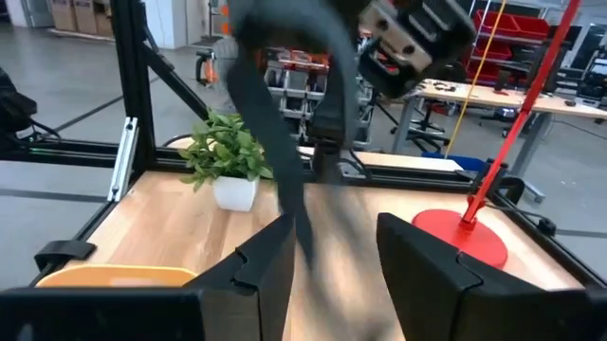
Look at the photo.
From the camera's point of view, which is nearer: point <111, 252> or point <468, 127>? point <111, 252>
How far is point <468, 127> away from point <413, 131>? 1.22 m
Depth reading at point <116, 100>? 3.12 m
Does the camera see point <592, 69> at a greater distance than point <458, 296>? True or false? true
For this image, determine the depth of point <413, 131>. 3.18 m
